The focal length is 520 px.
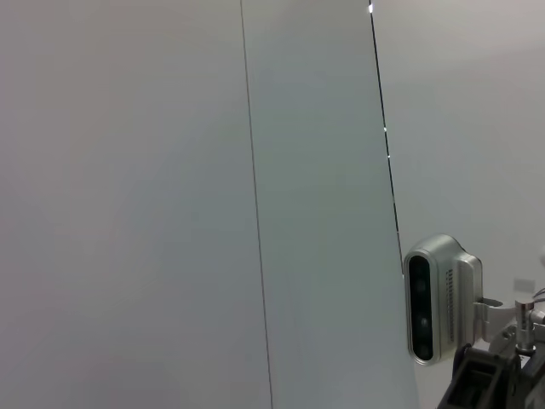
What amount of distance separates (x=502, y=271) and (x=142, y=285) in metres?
0.603

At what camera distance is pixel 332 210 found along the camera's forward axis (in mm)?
794

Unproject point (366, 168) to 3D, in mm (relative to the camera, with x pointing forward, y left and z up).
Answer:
(890, -171, 66)

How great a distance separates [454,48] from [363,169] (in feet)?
0.842

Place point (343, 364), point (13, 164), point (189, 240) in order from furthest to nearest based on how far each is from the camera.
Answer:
point (343, 364), point (189, 240), point (13, 164)

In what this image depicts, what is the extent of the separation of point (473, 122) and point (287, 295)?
449 millimetres

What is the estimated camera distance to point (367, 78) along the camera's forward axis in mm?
938

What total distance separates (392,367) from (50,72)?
67.8 centimetres

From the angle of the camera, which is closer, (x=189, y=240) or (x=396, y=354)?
(x=189, y=240)

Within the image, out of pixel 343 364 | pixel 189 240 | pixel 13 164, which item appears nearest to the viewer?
pixel 13 164

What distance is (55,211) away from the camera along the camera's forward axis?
1.500 feet

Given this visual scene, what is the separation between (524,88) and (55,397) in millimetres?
778

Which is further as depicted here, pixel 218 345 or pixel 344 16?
pixel 344 16

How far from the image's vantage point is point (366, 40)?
955mm

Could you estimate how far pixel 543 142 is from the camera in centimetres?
80.6

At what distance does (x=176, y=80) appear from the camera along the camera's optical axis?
590 millimetres

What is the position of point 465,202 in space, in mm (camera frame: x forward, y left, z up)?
(881, -335, 7)

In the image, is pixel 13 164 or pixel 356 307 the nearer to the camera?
pixel 13 164

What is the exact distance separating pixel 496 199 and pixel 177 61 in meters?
0.560

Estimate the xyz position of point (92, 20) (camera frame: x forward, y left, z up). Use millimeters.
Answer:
(518, 173, 185)

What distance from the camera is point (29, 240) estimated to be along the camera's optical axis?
43.7cm

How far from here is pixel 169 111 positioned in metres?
0.574

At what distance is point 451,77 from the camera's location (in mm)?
892
